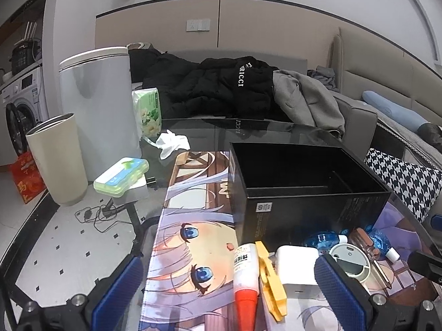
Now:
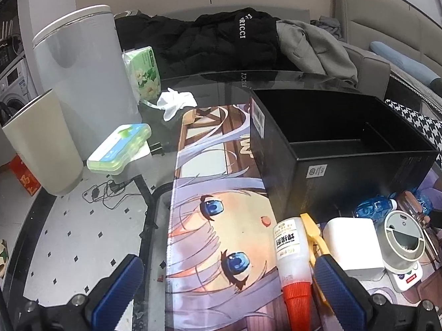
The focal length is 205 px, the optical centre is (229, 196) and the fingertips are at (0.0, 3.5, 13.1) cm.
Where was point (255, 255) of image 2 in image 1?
[218, 270]
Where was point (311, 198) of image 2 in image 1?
[263, 229]
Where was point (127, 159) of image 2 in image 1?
[127, 187]
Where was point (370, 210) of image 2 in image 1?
[315, 241]
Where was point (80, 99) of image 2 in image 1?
[93, 126]
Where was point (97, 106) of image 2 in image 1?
[106, 136]
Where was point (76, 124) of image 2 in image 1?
[87, 147]
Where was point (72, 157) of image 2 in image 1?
[80, 176]
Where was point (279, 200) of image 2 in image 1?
[239, 229]
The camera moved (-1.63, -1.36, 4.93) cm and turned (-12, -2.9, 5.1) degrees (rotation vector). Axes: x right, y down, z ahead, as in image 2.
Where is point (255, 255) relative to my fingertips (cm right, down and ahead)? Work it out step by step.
Same point in image 1: (218, 270)
Lens distortion: too large to triangulate
Estimated depth ≈ 15.0 cm
Right of the camera ≈ 2.0 cm
Down from the camera ≈ 4.5 cm
From the fingertips = (right, down, depth) − fingertips = (2.0, 4.5, 15.0) − (0.0, 3.5, 13.1) = (2.0, 1.0, 1.9) cm
Would the fingertips close on that exact spot? no
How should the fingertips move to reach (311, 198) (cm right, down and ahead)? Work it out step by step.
Same point in image 1: (263, 229)
Lens distortion: too large to triangulate
Estimated depth ≈ 13.6 cm
Right of the camera ≈ 5.8 cm
Down from the camera ≈ 0.1 cm
From the fingertips = (right, down, depth) − fingertips = (5.8, 0.1, 13.6) − (0.0, 3.5, 13.1) = (5.8, -3.4, 0.5) cm
Would the fingertips close on that exact spot? no
